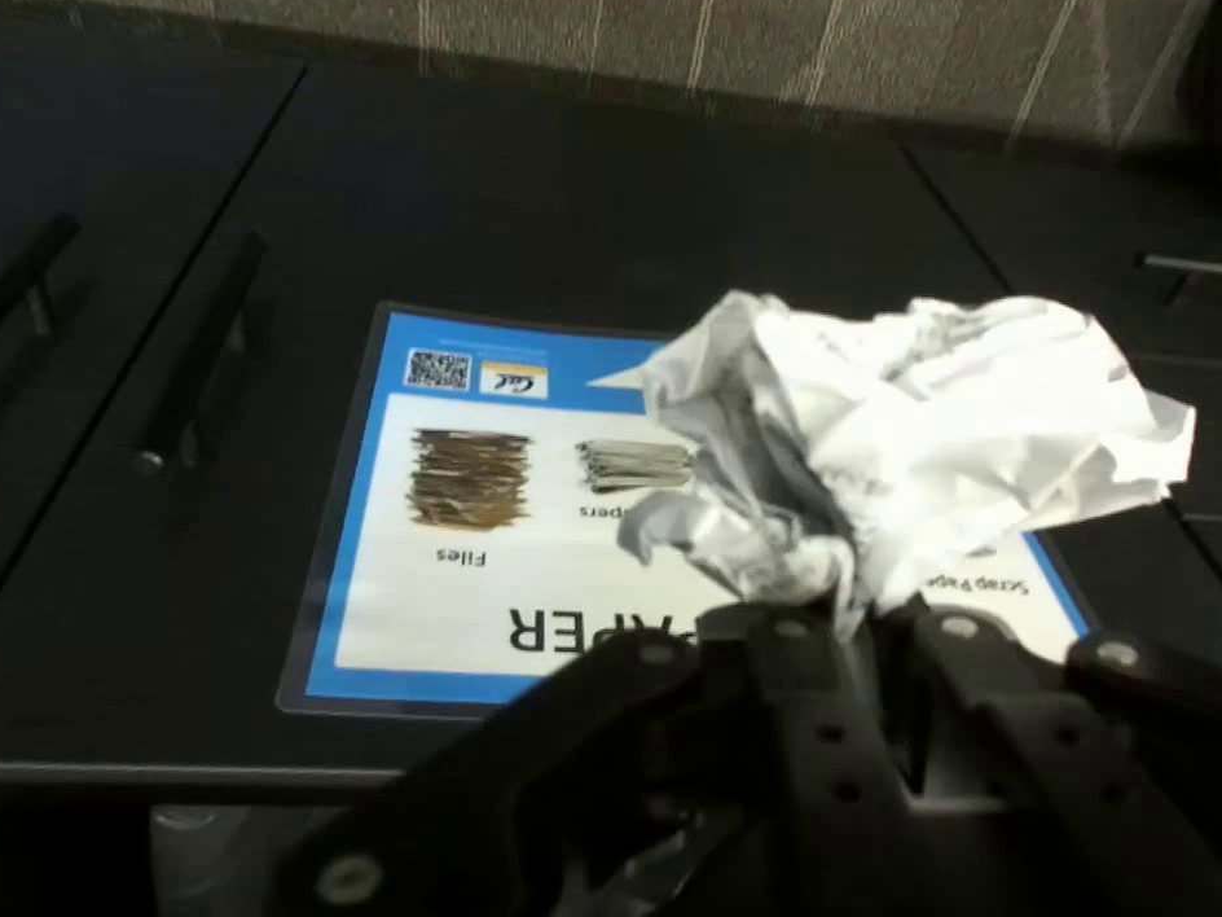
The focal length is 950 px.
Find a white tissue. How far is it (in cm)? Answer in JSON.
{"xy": [918, 433], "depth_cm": 13.3}
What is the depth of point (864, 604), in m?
0.141
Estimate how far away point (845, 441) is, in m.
0.132
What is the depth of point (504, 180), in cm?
58.5
